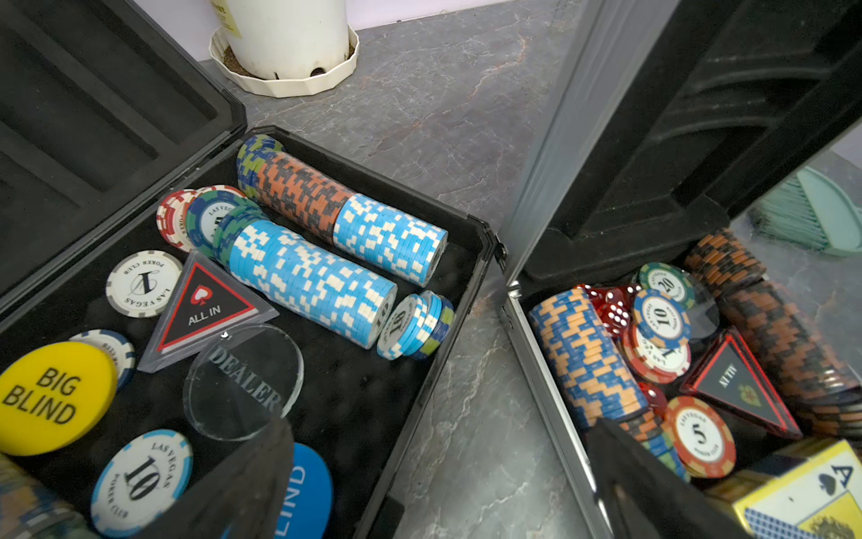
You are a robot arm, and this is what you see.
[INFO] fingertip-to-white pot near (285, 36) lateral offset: left 0.150 m
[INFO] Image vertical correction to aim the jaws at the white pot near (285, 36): up
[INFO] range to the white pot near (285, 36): 0.308 m
